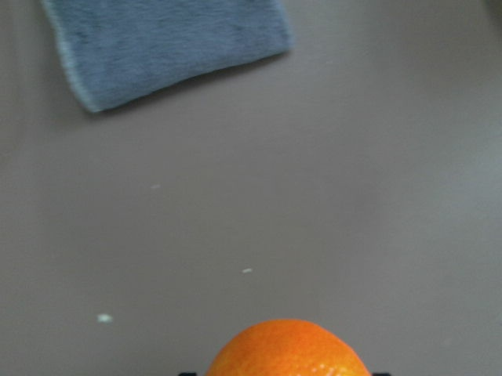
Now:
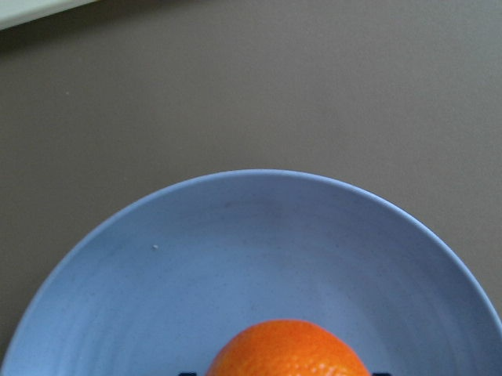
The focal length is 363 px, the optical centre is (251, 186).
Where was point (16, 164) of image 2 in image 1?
out of view
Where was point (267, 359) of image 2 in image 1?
moved
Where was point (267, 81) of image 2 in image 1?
out of view
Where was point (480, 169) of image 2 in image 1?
out of view
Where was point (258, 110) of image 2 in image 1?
out of view
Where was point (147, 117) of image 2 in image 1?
out of view
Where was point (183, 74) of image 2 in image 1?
out of view
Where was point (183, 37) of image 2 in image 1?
out of view
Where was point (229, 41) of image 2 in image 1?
out of view
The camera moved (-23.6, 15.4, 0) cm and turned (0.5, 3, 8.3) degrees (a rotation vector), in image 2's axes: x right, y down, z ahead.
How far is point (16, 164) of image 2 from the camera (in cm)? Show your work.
Match in image 1: out of view, so can't triangulate
Estimated depth ≈ 18.7 cm
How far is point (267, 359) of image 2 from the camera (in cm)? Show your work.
Match in image 1: it moved, so can't triangulate
Estimated depth ≈ 11.2 cm
